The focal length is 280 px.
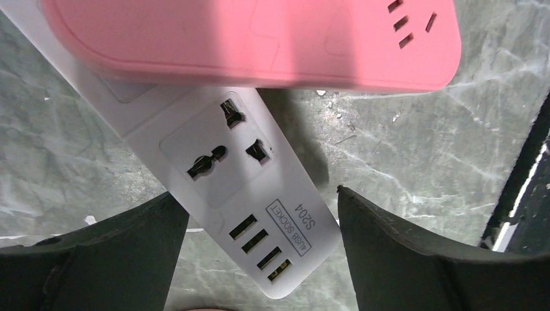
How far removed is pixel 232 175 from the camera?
0.11 metres

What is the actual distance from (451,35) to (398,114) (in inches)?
2.01

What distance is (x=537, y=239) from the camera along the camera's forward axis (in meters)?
0.21

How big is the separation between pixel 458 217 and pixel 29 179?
255 mm

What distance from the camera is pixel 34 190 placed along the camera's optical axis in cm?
14.1

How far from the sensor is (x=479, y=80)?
0.489 ft

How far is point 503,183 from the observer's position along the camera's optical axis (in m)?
0.18

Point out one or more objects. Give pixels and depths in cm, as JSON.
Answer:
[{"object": "pink triangular power strip", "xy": [260, 46], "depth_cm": 7.4}, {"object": "white power strip", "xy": [240, 194], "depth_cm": 10.9}]

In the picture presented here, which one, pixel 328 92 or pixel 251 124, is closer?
pixel 251 124

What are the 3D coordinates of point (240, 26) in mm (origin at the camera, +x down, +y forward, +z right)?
(-33, 71, -9)

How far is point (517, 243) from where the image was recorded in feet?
0.68

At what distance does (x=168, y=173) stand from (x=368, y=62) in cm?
7.7

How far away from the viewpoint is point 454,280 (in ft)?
0.17

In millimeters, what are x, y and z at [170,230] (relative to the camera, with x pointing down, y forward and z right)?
(32, 121, -45)

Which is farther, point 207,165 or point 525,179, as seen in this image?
point 525,179

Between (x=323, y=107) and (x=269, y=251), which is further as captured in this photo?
(x=323, y=107)

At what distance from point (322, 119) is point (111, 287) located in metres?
0.11

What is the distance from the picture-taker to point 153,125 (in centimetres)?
9.2
